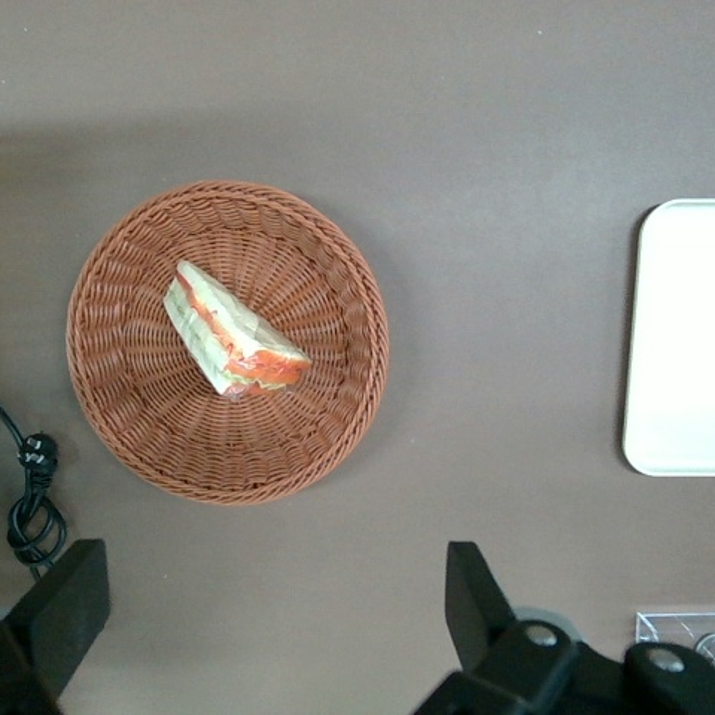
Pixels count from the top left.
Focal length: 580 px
the basket measured width: 292 mm.
depth at the sandwich: 455 mm.
point-to-point distance the basket @ (125, 270)–the sandwich @ (233, 332): 151 mm.
